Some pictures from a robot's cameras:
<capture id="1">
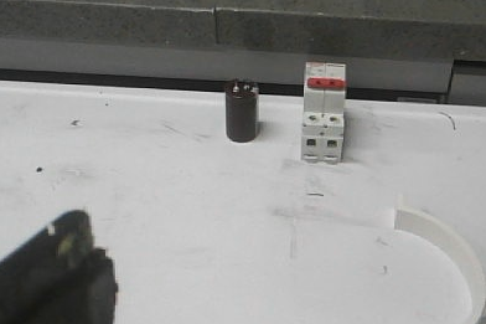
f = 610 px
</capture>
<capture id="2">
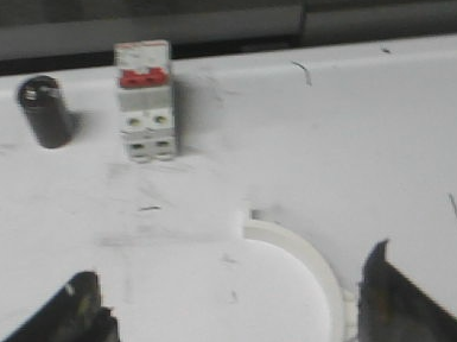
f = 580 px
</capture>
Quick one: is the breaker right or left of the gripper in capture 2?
left
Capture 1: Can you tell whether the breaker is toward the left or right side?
right
